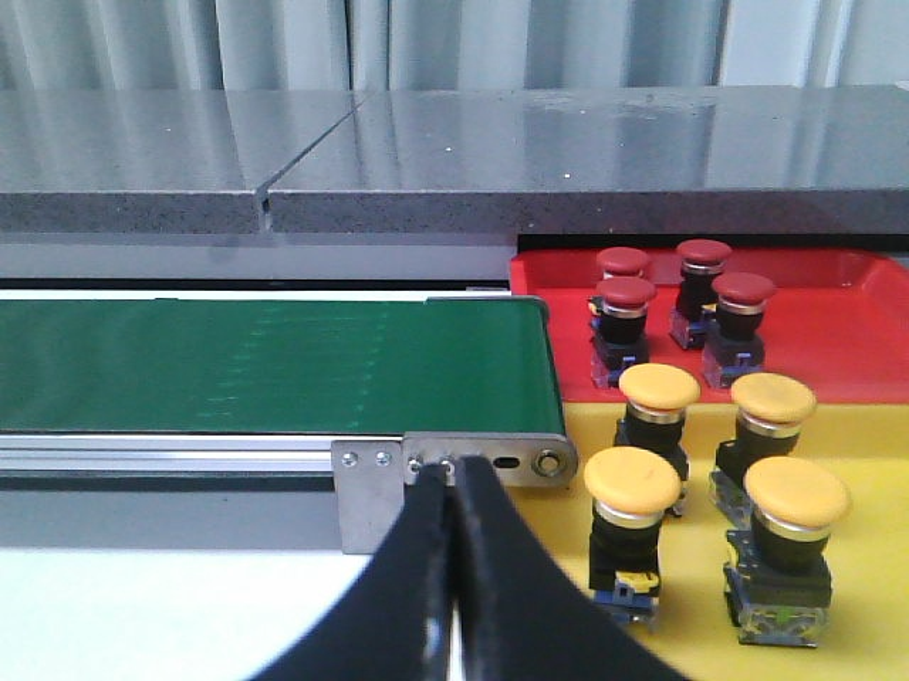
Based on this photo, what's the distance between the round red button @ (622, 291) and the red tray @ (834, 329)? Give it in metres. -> Approx. 0.219 metres
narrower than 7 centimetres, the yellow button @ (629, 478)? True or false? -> True
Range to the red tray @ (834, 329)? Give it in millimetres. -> Approx. 551 millimetres
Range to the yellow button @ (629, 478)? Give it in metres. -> Approx. 0.284 metres
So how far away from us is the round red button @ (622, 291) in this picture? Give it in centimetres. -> Approx. 44.5 centimetres
